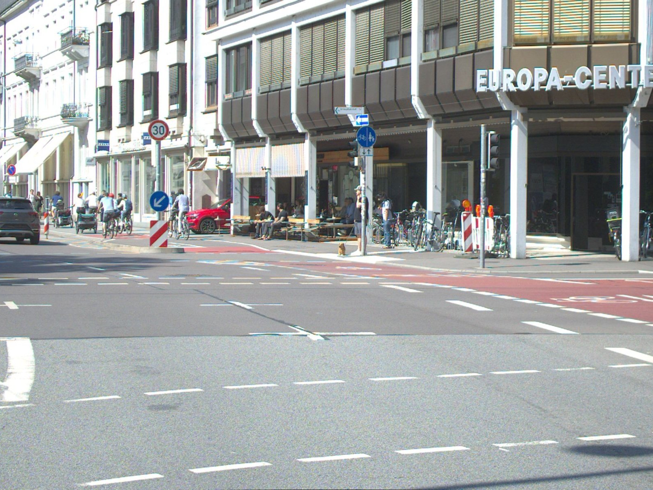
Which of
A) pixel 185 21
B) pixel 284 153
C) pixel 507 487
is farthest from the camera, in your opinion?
pixel 185 21

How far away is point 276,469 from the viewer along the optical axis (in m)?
8.16

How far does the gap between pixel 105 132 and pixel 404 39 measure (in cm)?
3836

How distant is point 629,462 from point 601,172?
3002 cm

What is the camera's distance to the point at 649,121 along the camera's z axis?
34.0 meters

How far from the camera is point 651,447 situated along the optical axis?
9.35m

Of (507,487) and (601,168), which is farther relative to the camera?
(601,168)

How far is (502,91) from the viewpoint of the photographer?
35.4m

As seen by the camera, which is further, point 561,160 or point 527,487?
point 561,160

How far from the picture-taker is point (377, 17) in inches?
1680

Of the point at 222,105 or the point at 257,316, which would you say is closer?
the point at 257,316

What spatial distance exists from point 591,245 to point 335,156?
16.9 meters

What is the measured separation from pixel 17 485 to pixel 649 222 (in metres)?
27.9

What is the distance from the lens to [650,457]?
8.93m

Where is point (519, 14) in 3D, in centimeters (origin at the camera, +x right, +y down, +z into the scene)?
(481, -570, 3476)

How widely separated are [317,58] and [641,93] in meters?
16.0

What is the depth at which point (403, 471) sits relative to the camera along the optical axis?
826 centimetres

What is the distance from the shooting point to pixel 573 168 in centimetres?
3816

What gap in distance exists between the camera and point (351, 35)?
4451cm

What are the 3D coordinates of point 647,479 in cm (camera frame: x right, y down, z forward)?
(188, 136, 820)

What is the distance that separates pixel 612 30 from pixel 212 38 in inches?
1102

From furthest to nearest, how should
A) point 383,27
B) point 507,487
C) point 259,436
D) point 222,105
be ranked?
point 222,105
point 383,27
point 259,436
point 507,487

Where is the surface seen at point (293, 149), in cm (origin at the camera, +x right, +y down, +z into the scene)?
(-121, -345, 5067)
